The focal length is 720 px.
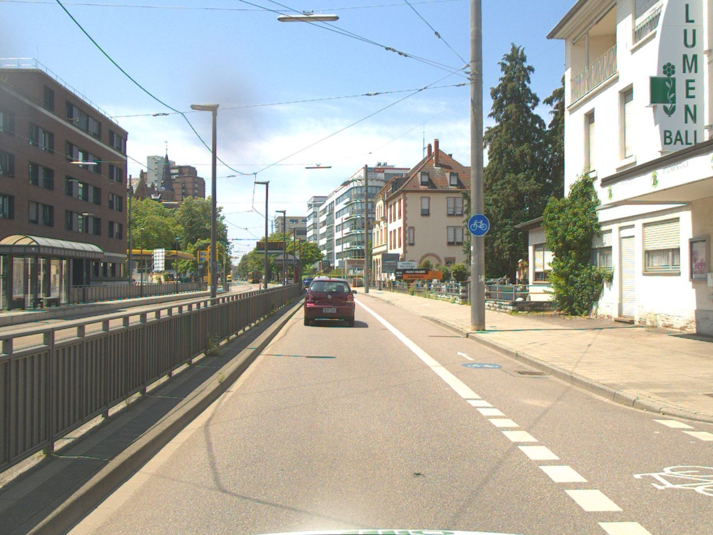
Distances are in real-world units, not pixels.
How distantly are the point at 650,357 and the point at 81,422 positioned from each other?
412 inches

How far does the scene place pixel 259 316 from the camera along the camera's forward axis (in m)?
22.1

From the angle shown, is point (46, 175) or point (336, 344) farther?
point (46, 175)

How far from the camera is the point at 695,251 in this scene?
56.8ft

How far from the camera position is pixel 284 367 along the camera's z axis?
12.6 m

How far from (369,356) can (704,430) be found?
8.00 meters

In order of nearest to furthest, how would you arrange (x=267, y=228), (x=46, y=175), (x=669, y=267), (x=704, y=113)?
1. (x=704, y=113)
2. (x=669, y=267)
3. (x=267, y=228)
4. (x=46, y=175)

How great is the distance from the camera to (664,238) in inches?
751

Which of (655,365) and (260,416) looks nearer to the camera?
(260,416)

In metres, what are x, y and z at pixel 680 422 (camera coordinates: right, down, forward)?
(3.51, 1.60, 7.77)

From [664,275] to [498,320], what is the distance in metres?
6.97

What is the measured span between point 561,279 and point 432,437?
774 inches

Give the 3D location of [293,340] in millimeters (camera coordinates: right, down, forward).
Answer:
(-1566, 1741, 18015)

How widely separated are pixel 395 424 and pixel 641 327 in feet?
46.9

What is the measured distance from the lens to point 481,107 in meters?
20.3

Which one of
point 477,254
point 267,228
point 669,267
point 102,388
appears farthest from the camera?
point 477,254

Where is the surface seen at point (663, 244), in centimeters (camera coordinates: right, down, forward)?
(817, -58, 1910)

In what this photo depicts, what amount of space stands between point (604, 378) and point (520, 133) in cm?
3794

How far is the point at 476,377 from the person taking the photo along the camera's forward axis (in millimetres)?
11746

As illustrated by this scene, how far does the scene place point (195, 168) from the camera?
4660cm

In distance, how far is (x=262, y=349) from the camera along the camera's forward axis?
15.1 m

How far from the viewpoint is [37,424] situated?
526cm

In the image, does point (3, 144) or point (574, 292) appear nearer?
point (574, 292)
